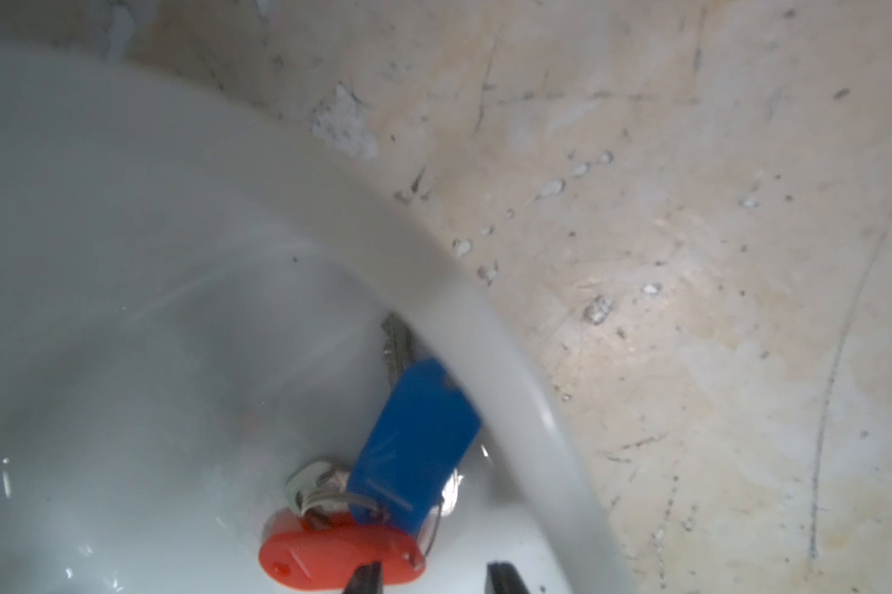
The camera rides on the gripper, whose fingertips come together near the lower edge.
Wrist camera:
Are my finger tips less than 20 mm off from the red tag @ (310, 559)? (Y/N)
N

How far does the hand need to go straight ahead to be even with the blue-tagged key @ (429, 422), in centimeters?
About 2.0 cm

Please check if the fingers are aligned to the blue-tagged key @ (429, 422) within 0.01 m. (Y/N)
N

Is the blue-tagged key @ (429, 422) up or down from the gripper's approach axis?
Up

